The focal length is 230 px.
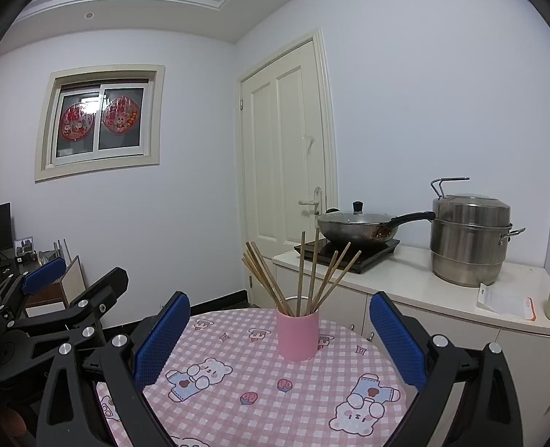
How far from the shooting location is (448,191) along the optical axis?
2.270ft

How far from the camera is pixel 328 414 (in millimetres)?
236

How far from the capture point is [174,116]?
1.475m

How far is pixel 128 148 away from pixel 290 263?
57.33 inches

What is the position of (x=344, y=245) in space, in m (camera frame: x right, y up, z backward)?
(0.235, -0.072, -0.735)

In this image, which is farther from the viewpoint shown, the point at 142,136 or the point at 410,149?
the point at 142,136

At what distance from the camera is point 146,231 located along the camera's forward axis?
1437mm

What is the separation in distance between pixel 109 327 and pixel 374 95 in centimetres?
223.2

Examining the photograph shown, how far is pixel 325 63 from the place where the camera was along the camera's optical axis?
3.365 feet

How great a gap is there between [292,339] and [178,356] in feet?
0.788

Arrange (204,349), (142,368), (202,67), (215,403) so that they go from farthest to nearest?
(202,67), (204,349), (215,403), (142,368)

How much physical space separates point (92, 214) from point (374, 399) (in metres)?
1.712

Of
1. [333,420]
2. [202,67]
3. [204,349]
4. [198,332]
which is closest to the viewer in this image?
[333,420]

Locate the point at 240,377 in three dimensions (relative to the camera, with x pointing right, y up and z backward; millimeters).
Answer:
(-63, -271, -328)

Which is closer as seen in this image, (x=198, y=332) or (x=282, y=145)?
(x=198, y=332)

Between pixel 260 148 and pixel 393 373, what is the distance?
5.095 feet

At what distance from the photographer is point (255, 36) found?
1447 mm

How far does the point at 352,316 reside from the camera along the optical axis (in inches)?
22.41

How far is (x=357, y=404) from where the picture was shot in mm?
245

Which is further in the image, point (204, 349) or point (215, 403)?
point (204, 349)

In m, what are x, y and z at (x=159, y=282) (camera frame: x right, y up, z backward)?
(-0.872, -0.436, -1.513)

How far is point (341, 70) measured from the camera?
96.3 centimetres

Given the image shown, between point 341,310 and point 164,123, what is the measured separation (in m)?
1.656
